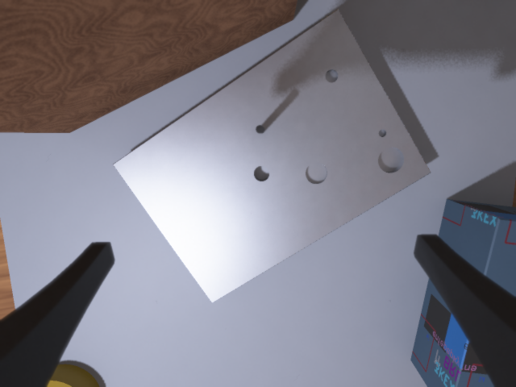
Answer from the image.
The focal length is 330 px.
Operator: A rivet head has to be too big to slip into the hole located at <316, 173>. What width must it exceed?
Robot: 1.5 centimeters
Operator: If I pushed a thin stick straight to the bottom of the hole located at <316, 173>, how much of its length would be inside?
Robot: 0.3 centimeters
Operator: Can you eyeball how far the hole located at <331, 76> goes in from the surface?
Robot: 0.7 centimeters
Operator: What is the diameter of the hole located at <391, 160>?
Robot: 1.7 centimeters
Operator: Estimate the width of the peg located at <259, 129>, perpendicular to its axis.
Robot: 0.5 centimeters
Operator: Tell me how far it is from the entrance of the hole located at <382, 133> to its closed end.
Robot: 0.4 centimeters
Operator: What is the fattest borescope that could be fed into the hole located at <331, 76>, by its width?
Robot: 0.8 centimeters
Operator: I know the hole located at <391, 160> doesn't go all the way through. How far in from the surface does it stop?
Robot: 0.6 centimeters
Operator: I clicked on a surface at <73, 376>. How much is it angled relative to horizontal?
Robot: 90 deg
